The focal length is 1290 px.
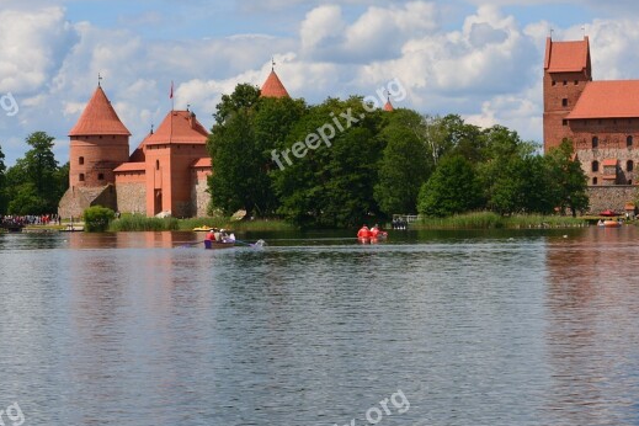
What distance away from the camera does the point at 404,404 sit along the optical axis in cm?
1957

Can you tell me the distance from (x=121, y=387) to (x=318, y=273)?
25.2 m

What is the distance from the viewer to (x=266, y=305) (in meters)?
34.7

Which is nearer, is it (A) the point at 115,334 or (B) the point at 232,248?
(A) the point at 115,334

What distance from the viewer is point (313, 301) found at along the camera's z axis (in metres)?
35.7

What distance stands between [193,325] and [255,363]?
6.55 meters

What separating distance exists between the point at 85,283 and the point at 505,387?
25.8 m

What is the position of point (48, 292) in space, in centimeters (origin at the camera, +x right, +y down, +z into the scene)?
(-847, 248, 4074)

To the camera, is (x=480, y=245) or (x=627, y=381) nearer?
(x=627, y=381)

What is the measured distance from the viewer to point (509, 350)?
24845 mm

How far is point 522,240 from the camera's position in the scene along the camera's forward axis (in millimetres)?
71866

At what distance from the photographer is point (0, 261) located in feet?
200

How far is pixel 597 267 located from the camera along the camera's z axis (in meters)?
47.1

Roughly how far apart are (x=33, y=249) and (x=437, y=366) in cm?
5478

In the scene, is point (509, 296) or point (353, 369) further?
point (509, 296)

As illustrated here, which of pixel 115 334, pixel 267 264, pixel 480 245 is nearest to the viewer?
pixel 115 334

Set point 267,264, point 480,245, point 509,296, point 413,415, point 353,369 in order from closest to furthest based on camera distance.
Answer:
point 413,415, point 353,369, point 509,296, point 267,264, point 480,245

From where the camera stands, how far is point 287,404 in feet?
65.2

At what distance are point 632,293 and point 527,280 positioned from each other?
6090 millimetres

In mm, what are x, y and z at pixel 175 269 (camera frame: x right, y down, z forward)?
(-5731, 2227, 51604)

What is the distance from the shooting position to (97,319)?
32.1 metres

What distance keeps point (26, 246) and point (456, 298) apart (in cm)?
4877

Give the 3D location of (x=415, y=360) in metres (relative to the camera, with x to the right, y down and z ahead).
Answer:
(1.78, 2.73, 23.89)
